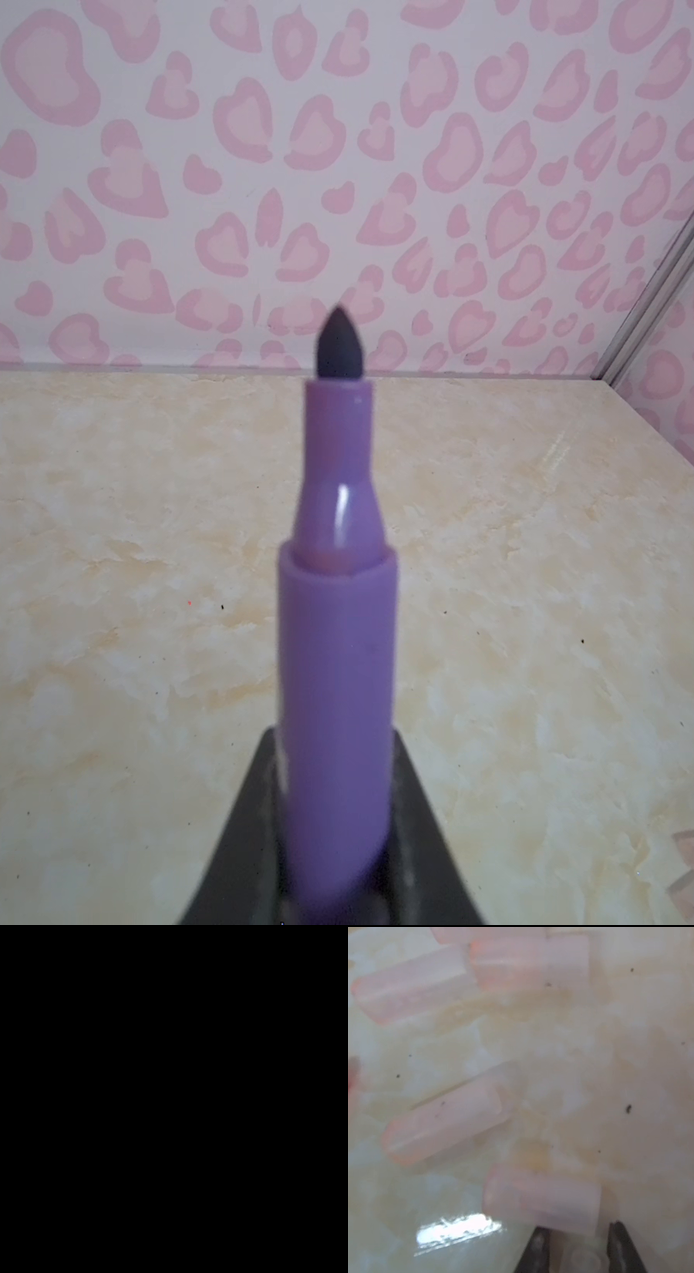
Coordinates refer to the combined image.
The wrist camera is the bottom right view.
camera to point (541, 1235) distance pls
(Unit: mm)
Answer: 90 millimeters
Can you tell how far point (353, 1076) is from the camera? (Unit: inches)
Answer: 4.5 inches
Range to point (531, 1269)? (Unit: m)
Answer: 0.076 meters
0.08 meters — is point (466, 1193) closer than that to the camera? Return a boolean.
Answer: False
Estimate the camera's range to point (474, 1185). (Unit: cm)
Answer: 10.7 centimeters
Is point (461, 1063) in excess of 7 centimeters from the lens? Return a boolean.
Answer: True
